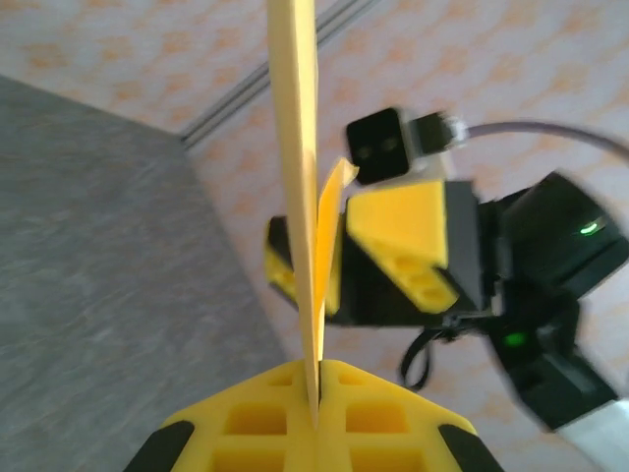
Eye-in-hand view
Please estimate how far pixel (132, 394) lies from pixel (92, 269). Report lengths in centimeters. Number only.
15.6
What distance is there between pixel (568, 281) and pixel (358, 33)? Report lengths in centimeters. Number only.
66.6
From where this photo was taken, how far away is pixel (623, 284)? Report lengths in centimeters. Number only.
61.8
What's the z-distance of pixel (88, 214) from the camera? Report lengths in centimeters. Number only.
50.4
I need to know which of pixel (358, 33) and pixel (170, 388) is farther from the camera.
pixel (358, 33)
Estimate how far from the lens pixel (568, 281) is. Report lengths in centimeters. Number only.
24.5
